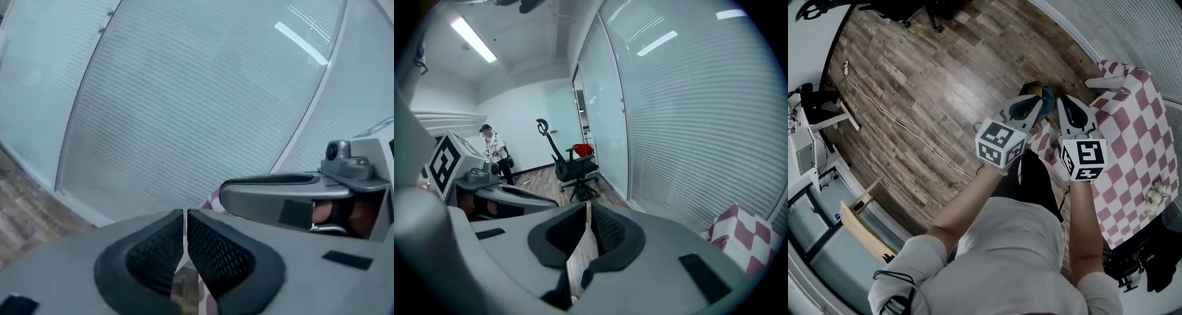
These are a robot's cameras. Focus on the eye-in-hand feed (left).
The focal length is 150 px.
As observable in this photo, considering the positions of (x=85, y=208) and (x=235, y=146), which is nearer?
(x=235, y=146)

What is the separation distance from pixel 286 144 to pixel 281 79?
0.312 m

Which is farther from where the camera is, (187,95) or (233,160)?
(233,160)

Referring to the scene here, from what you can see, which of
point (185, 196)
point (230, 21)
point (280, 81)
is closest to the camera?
point (230, 21)

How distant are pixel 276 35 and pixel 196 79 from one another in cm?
43.4

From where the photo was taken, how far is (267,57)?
570 mm

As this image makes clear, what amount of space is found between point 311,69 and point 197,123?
0.623m

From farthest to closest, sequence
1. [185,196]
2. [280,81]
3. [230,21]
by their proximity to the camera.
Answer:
1. [185,196]
2. [280,81]
3. [230,21]

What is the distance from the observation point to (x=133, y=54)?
548 mm

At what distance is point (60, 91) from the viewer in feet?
1.901

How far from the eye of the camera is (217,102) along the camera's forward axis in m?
0.639

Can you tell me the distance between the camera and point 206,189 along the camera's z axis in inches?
31.11

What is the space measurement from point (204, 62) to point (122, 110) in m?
0.430

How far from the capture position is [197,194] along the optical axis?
80.1cm

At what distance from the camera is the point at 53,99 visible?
0.591 m

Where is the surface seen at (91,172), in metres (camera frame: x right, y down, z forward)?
(-0.581, 0.098, 0.754)

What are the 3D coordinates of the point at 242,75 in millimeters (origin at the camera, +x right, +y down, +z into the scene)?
(200, -349, 597)

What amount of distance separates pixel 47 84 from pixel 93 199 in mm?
719

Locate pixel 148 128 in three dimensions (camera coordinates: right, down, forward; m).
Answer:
(-0.219, -0.131, 0.673)

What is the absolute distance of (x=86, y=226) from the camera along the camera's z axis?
0.810 m

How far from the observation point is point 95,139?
0.686 m

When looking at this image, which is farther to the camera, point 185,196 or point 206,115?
point 185,196

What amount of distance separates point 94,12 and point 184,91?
2.020 feet
